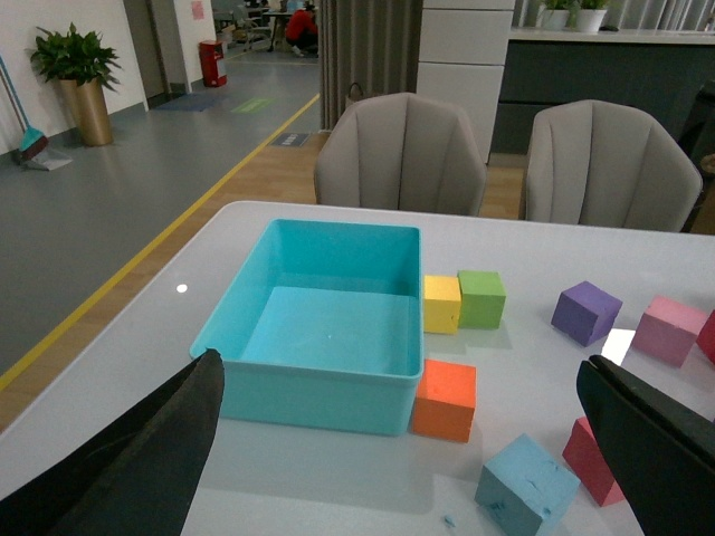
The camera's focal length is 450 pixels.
quick check: the spot at x=389, y=377 or the spot at x=177, y=256 closer to cam?
spot at x=389, y=377
quick check: the spot at x=339, y=159 or the spot at x=451, y=404 closer to cam?
spot at x=451, y=404
quick check: the spot at x=235, y=351 or the spot at x=521, y=457 closer to cam?
spot at x=521, y=457
what depth is the spot at x=667, y=290 at
(in centimeters) Digits only.
73.6
So how far is the spot at x=177, y=256 from the spot at x=521, y=457, in centimeters? Digits only.
66.7
How distant is the spot at x=339, y=159 from the spot at x=451, y=404, in centimeters? Digits only.
71.0
